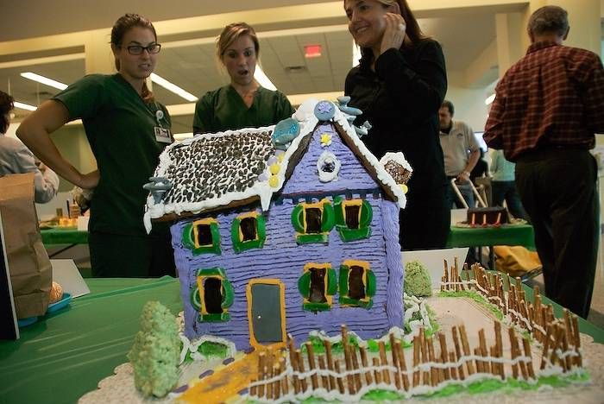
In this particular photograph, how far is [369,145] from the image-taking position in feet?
5.16

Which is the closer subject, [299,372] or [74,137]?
[299,372]

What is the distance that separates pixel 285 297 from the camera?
3.39 feet

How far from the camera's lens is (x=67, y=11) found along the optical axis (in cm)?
514

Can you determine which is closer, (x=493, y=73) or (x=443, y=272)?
(x=443, y=272)

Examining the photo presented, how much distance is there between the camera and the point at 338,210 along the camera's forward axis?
3.38 feet

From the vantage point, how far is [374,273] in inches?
40.6

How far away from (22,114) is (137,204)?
9320 mm

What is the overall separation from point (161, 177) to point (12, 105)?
1860 millimetres

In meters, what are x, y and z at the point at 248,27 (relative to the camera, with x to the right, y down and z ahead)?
(-0.22, -0.73, 1.89)

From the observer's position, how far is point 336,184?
102 cm

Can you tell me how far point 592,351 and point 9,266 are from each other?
134cm

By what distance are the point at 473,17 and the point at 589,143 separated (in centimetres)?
540

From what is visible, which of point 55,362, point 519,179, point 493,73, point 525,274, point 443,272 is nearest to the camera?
point 55,362

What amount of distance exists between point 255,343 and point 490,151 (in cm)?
832

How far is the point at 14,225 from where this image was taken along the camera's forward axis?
1.17 meters

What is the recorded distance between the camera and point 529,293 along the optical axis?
130cm

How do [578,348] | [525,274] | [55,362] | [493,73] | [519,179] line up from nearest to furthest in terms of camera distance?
[578,348], [55,362], [519,179], [525,274], [493,73]

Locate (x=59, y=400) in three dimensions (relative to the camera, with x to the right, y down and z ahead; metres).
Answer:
(-0.42, 0.35, 0.79)

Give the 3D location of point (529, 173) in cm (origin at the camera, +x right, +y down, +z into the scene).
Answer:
(107, -13, 213)

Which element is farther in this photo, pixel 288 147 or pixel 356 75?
pixel 356 75

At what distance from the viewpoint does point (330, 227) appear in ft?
3.37

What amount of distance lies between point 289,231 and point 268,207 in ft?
0.25
